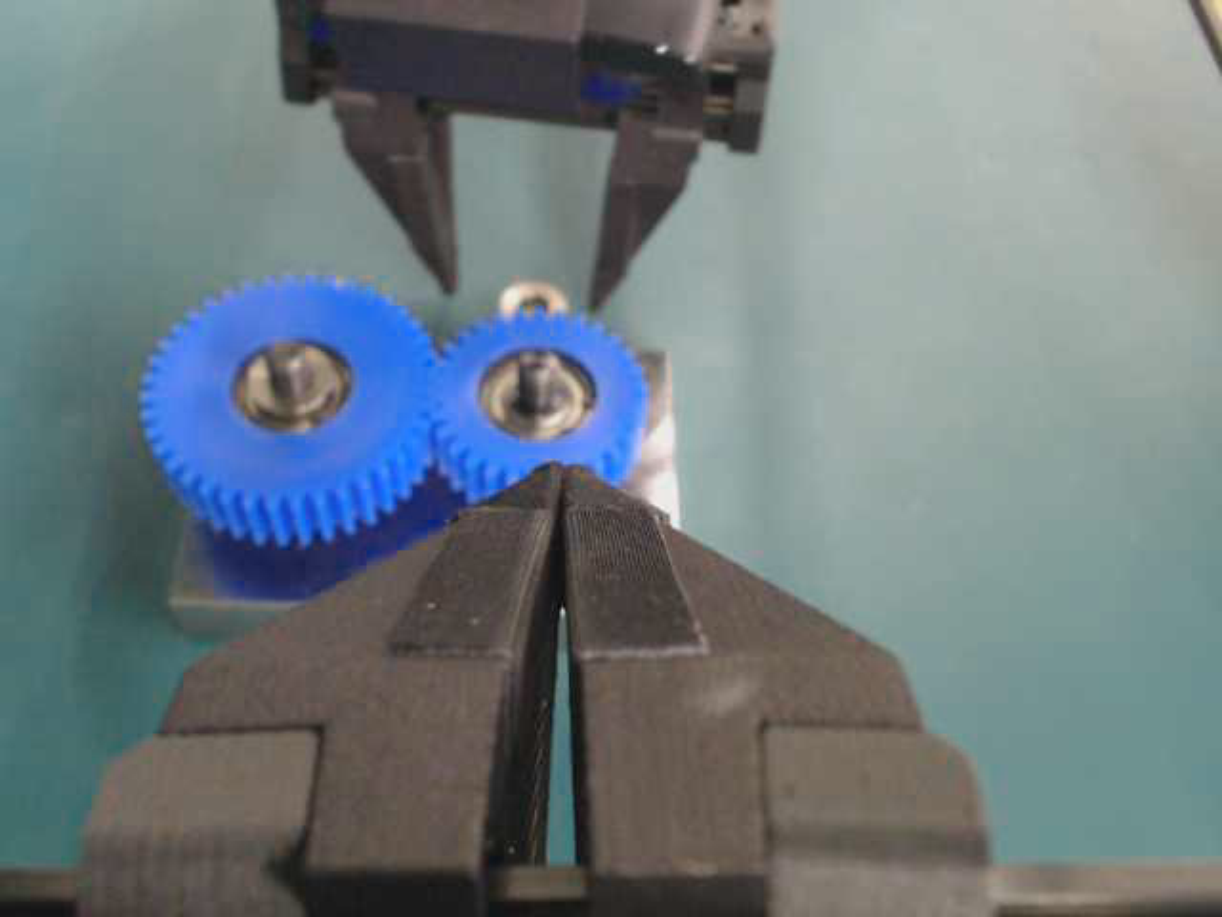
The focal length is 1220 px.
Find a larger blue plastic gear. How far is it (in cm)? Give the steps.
Position in the image: (260, 486)
Edge pixels: (142, 412), (428, 412)
Span in the image = 428 - 142 = 286 px
Actual span ≈ 7.1 cm
Depth = focal length × actual span / span in the image = 1220 × 7.1 / 286 = 30.3 cm
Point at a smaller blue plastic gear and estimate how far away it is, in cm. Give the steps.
Position in the image: (482, 457)
Edge pixels: (437, 415), (645, 390)
Span in the image = √((645 - 437)² + (415 - 390)²) = 209 px
Actual span ≈ 5.5 cm
Depth = focal length × actual span / span in the image = 1220 × 5.5 / 209 = 32.1 cm
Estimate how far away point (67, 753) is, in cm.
31.1
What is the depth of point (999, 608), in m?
0.347
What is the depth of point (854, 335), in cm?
40.3
